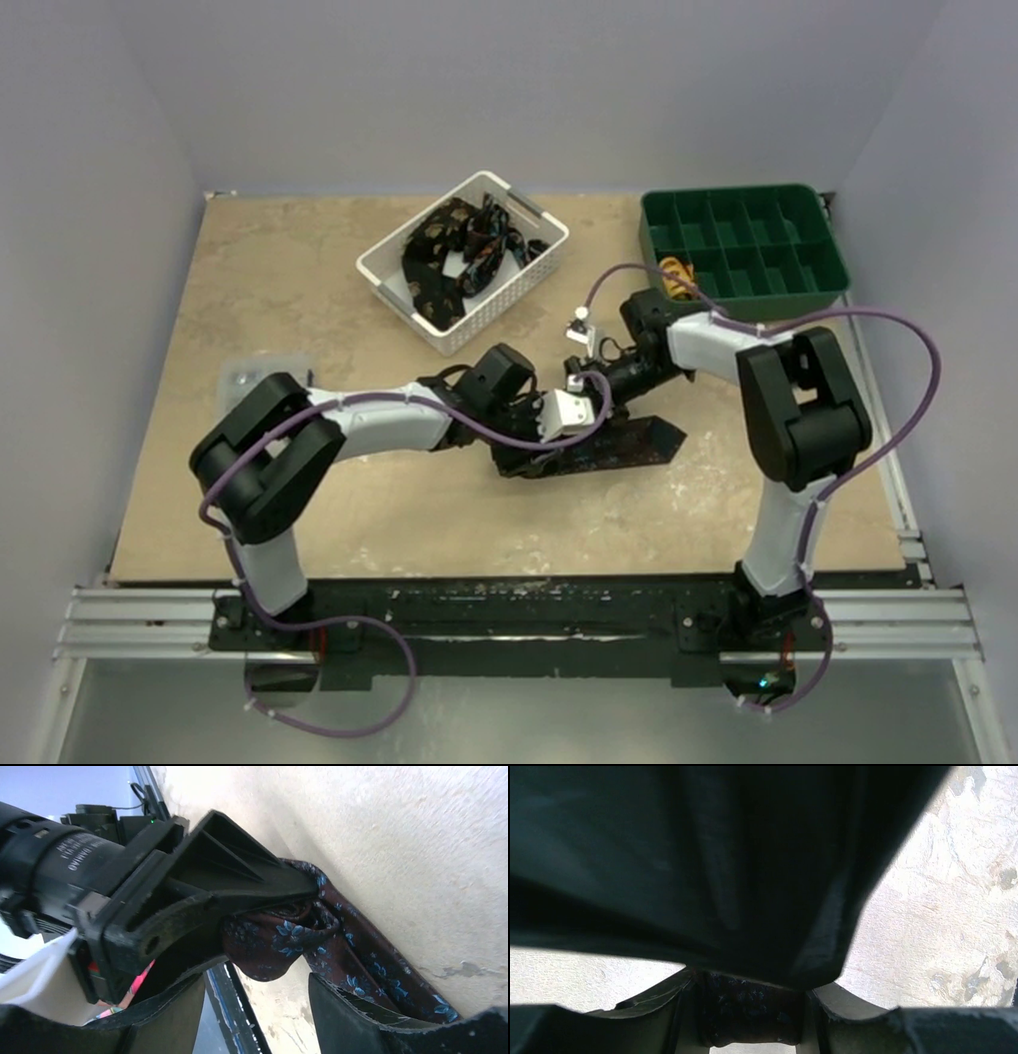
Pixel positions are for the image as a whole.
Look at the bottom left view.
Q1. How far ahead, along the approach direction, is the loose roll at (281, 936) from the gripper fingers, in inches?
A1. 0.5 inches ahead.

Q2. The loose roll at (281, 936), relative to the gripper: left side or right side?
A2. Right.

